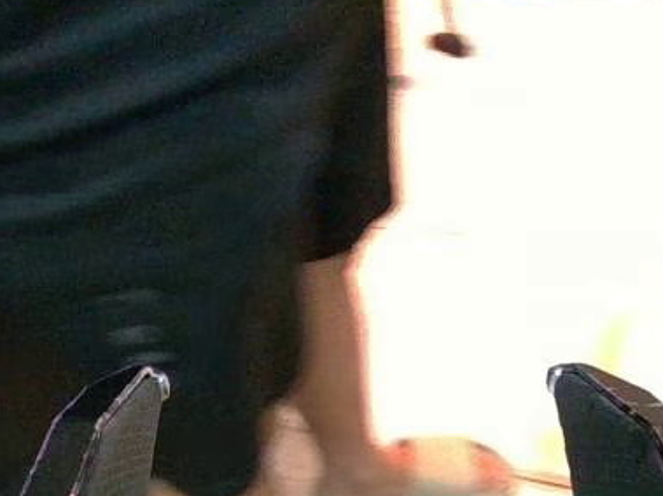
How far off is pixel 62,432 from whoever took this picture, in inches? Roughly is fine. 3
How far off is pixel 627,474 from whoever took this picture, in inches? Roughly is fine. 3
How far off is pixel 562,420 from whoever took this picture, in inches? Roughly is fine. 4
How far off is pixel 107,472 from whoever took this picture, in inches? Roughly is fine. 3
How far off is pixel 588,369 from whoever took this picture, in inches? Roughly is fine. 4
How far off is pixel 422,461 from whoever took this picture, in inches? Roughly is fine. 34
